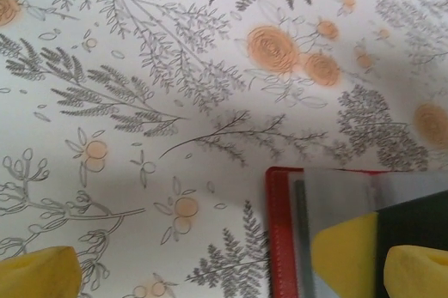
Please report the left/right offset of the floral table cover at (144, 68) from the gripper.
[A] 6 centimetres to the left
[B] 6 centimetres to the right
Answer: [A] 6 centimetres to the left
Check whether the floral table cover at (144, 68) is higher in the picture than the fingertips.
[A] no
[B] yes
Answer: [B] yes
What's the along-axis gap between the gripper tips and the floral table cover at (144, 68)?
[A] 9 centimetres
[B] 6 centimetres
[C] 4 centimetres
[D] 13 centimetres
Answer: [D] 13 centimetres
